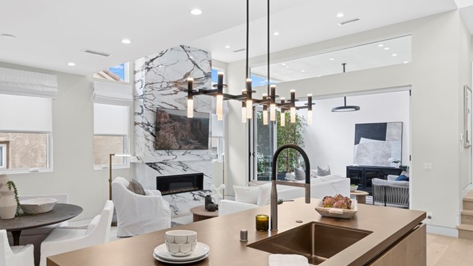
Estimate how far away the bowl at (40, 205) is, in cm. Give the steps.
Edge pixels: (20, 206), (56, 203)
Physical span ≈ 37.9 cm
Apparent span = √((56 − 20)² + (206 − 203)²) = 36 px
Focal length ≈ 310 px
Distance from the camera = focal length × physical span / apparent span = 310 × 37.9 / 36 = 326.4 cm
